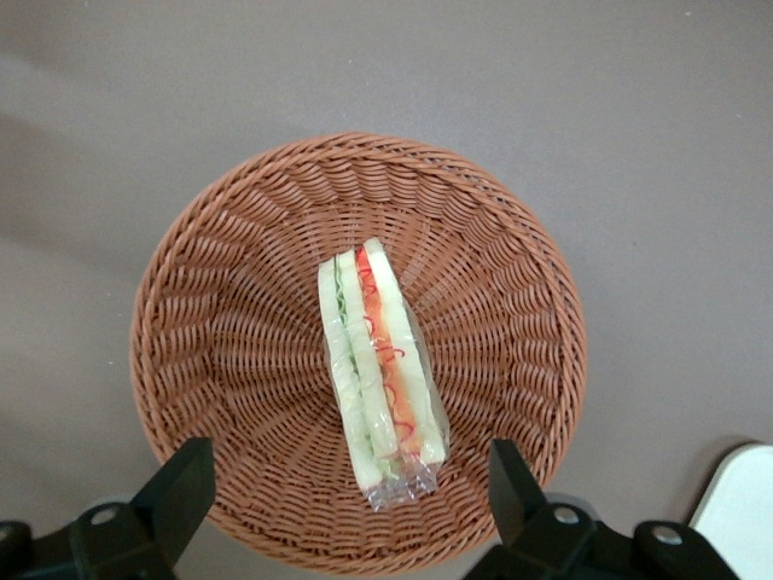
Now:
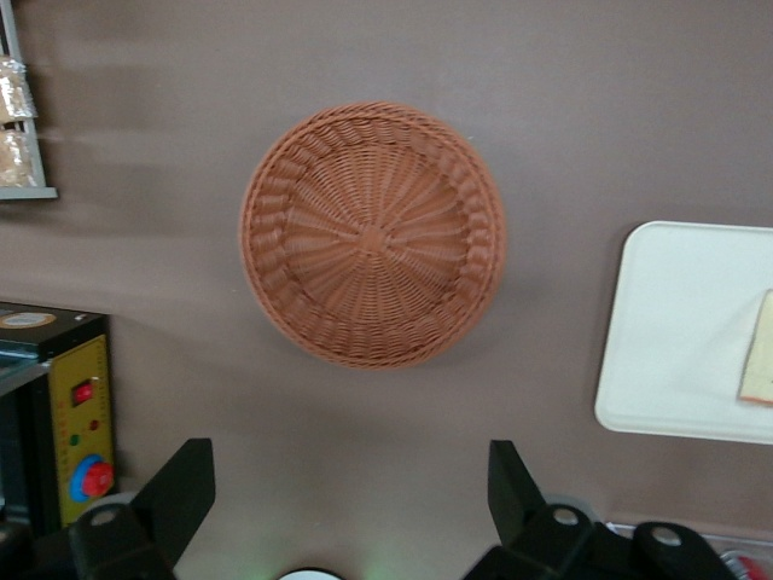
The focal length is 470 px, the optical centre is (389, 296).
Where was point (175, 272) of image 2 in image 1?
[19, 306]
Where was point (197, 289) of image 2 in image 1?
[48, 343]
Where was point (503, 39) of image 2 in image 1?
[639, 123]
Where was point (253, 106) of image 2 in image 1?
[233, 92]
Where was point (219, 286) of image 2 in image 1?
[87, 350]
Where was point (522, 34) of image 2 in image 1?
[668, 126]
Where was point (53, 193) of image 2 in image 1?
out of view
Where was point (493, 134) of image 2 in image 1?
[584, 253]
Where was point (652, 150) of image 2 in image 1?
out of view
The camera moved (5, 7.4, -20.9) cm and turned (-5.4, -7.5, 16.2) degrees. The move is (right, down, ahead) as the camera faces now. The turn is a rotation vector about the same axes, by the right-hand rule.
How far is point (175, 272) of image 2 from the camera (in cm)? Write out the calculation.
In image 1: (19, 306)
Lens distortion: small
With the camera's turn undone = (19, 306) rotated by (5.4, 7.5, -16.2) degrees = (121, 349)
Parallax in y = 349 - 272 = 77 px
Pixels from centre = 349 - 296 = 53 px
Depth = (focal length * move down - pixels from centre * move ahead) / parallax = (470 * 7.4 - 53 * (-20.9)) / 77 = (3478 - (-1107.7)) / 77 = 4585.7 / 77 = 59.6 cm
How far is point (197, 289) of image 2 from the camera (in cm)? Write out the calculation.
In image 1: (48, 343)
Lens distortion: small
With the camera's turn undone = (48, 343) rotated by (5.4, 7.5, -16.2) degrees = (155, 374)
Parallax in y = 374 - 289 = 85 px
Pixels from centre = 374 - 296 = 78 px
Depth = (focal length * move down - pixels from centre * move ahead) / parallax = (470 * 7.4 - 78 * (-20.9)) / 85 = (3478 - (-1630.2)) / 85 = 5108.2 / 85 = 60.1 cm
